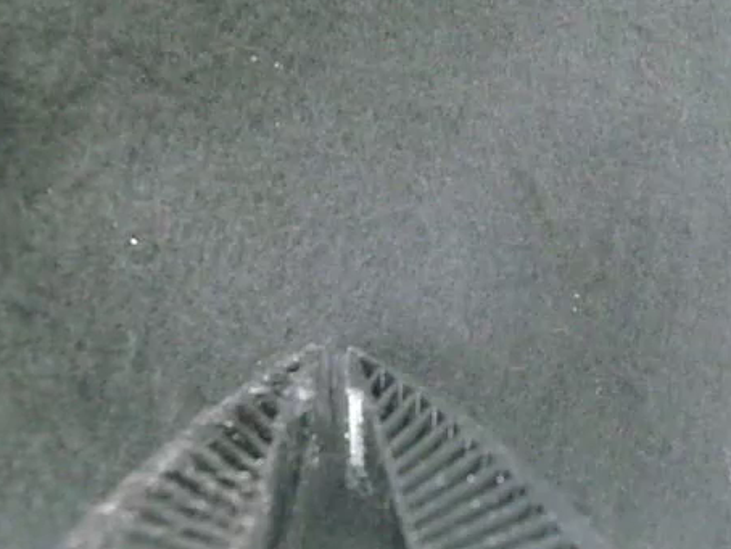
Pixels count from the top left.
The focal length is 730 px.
> I want to know how far point (245, 224) is from the camera. Give it in inches.
roughly 5.8 inches
> I want to know how far point (504, 86) is from the camera. Give it in inches.
roughly 6.7 inches
> I want to know how far point (688, 321) is from the camera. Give it in inches.
roughly 7.0 inches
> I want to know how far point (353, 533) is from the camera. Give it in inches.
roughly 5.4 inches
